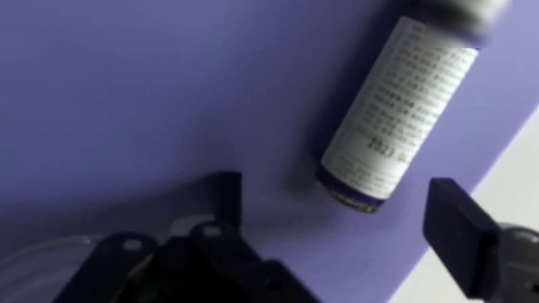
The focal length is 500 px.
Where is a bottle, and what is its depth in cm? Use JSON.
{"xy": [429, 52], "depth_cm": 14.4}
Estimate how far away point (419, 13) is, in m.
0.146
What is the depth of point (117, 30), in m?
0.140
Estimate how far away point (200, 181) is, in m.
0.163
